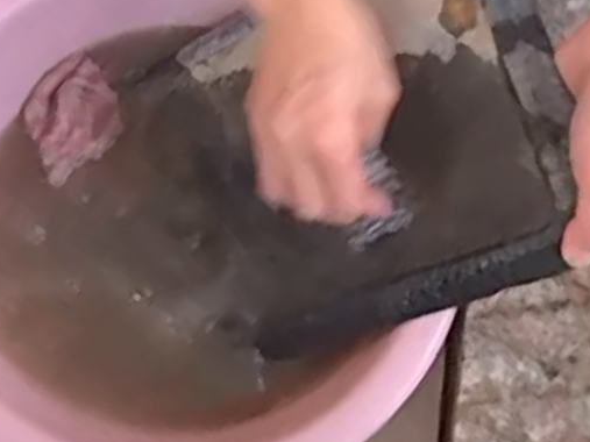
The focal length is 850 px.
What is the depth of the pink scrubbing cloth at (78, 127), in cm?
58.5
